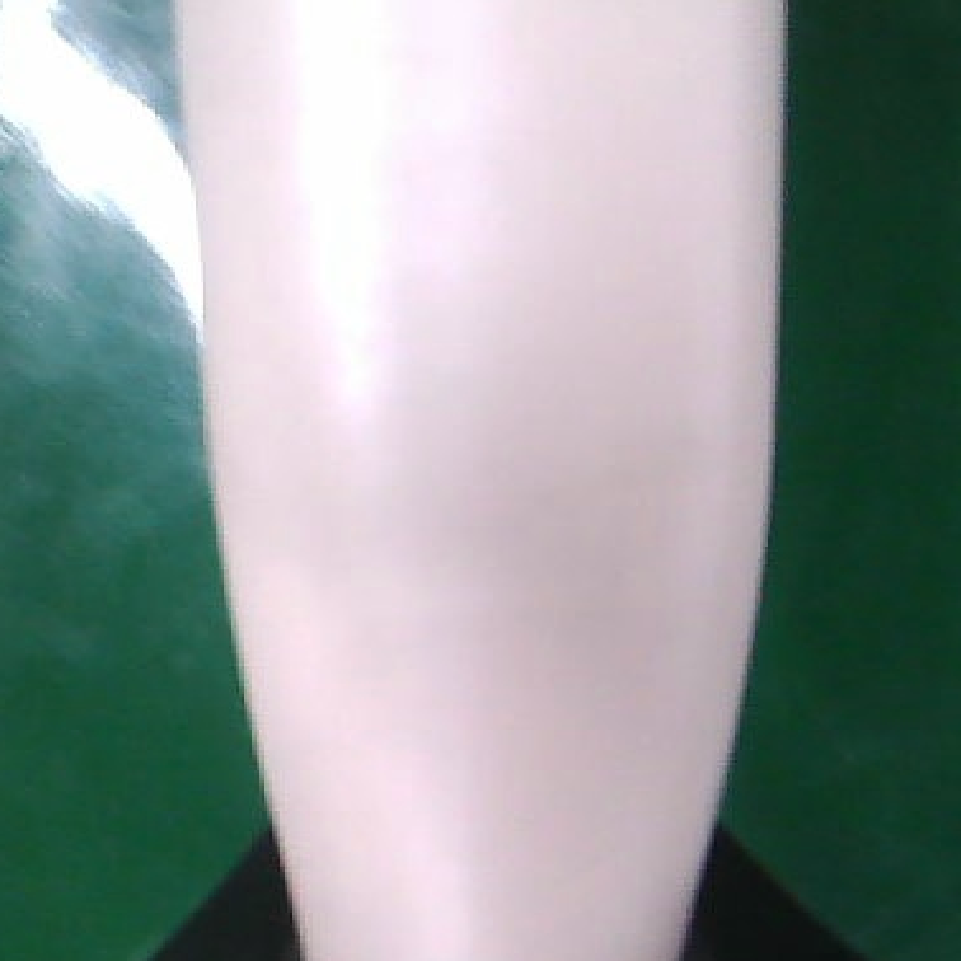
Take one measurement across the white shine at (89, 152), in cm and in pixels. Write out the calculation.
Actual size ≈ 2.4 cm
Edge pixels: (54, 179), (150, 109)
Apparent size = √((150 − 54)² + (179 − 109)²) = 119 px
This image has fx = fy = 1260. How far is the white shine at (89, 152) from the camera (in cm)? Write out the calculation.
Depth = focal length × actual size / apparent size = 1260 × 2.4 / 119 = 25.4 cm
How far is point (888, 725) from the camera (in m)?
0.241
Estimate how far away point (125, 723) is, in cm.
26.0
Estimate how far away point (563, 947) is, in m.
0.085
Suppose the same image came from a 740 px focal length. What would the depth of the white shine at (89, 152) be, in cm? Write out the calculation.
Depth = focal length × actual size / apparent size = 740 × 2.4 / 119 = 14.9 cm
